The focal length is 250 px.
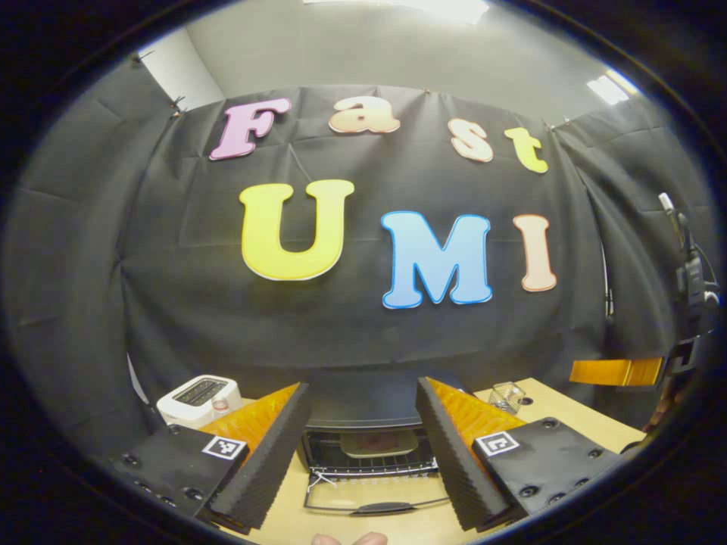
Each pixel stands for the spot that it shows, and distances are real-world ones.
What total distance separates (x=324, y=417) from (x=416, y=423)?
15.8 cm

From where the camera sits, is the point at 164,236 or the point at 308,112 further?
the point at 308,112

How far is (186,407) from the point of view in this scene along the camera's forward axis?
0.336 m

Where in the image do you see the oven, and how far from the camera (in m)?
[368,424], 0.327 m

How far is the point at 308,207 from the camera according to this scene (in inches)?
27.25

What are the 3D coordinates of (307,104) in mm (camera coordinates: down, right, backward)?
(-762, -214, -720)

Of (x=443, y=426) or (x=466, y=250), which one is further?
(x=466, y=250)

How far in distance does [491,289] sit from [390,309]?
1.122 ft

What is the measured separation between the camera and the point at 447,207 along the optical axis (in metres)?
0.703

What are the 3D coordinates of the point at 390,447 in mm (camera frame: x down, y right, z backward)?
(397, 57, -361)

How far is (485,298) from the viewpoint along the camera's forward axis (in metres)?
0.701

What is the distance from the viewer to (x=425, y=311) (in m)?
0.686

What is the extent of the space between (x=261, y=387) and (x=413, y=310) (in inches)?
22.13

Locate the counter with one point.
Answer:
(576,412)

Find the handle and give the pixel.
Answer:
(381,508)

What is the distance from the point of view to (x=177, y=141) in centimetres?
64.9

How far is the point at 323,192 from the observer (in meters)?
0.682

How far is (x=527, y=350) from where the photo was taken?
2.369 feet

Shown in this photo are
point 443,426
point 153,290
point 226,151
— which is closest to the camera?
point 443,426

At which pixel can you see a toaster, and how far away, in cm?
[199,397], 39.2 cm

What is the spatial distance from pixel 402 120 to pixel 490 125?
1.269 ft
